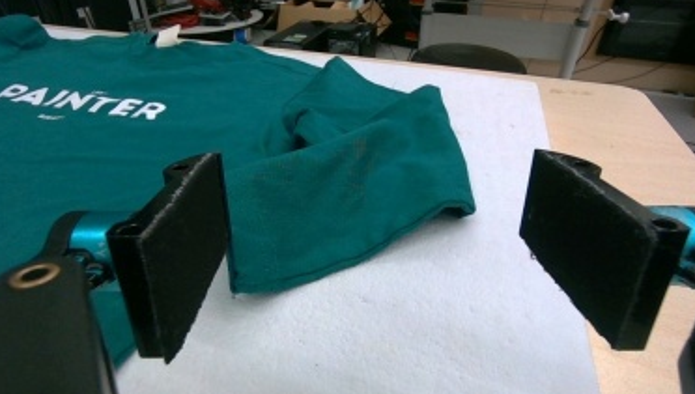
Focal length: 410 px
### Of point (x=654, y=73) and point (x=658, y=183), which sits deeper in the scene?
[A] point (x=654, y=73)
[B] point (x=658, y=183)
A

### For this image, is the camera closer to point (x=197, y=6) or not, when compared with point (x=475, y=357)?
[A] Yes
[B] No
B

### Please report the distance between the lens and point (x=529, y=211).
[A] 109 mm
[B] 69 mm
[C] 172 mm
A

### How long would a straight line from point (x=197, y=6) to point (x=658, y=183) be?
[A] 5382 mm
[B] 2591 mm
[C] 23223 mm
[D] 11179 mm
B

### how far is point (x=503, y=333) from point (x=529, y=211) in real life
[A] 66 mm
[B] 113 mm
A

### I'd like the distance from the camera to point (x=503, y=333).
[A] 153 mm
[B] 305 mm
A

